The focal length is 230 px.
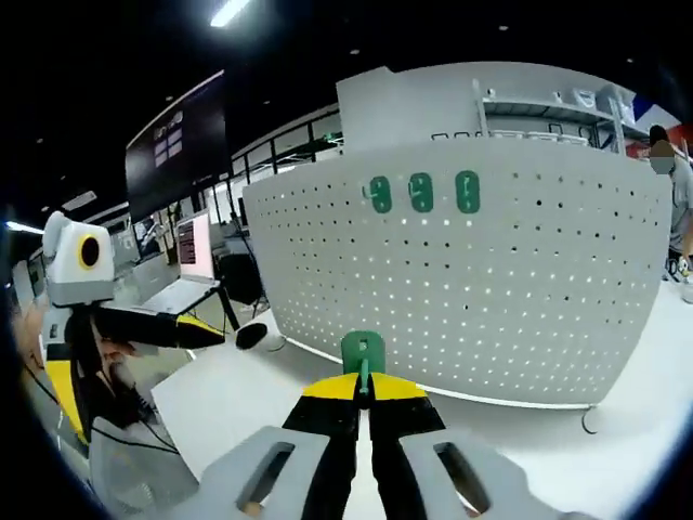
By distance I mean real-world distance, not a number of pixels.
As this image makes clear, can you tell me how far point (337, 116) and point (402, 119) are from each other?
4.755 ft

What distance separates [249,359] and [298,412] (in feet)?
1.645

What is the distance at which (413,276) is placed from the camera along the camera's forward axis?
0.926 feet

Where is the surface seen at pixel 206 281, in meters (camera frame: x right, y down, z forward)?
(-0.523, 0.050, 0.651)

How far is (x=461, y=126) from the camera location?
207.3cm

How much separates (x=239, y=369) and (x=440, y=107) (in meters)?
2.930

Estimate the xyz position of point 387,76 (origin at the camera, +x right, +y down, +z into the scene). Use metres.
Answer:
(0.331, -2.351, 2.098)

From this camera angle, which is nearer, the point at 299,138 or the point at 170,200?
the point at 170,200

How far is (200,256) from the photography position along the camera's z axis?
65.2 cm

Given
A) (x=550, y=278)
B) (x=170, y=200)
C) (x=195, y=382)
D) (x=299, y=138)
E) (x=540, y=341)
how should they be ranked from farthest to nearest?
(x=299, y=138) → (x=170, y=200) → (x=195, y=382) → (x=540, y=341) → (x=550, y=278)

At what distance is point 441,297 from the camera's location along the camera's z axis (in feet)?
0.890

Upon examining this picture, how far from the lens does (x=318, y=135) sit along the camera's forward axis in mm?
3540

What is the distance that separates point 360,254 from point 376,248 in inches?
1.11

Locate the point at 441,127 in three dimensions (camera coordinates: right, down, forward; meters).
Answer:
(0.941, -1.620, 2.194)

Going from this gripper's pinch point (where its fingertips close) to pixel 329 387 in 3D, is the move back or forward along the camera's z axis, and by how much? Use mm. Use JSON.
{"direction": "back", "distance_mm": 41}

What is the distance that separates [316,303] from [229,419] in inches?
11.39

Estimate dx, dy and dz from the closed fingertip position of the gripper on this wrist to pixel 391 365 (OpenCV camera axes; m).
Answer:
(0.042, 0.114, 0.237)

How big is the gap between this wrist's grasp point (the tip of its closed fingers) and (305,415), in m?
0.070

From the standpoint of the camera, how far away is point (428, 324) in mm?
296

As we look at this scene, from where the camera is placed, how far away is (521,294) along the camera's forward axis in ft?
0.698

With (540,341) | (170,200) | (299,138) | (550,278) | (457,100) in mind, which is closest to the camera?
(550,278)

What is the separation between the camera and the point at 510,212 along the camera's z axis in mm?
192

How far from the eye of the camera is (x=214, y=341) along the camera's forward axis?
16.2 cm

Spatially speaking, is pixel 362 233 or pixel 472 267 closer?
pixel 472 267

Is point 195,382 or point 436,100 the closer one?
point 195,382

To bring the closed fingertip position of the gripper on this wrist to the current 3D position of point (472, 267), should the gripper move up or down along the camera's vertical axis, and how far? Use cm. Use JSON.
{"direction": "up", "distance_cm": 5.5}

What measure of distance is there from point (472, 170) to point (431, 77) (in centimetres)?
288.8
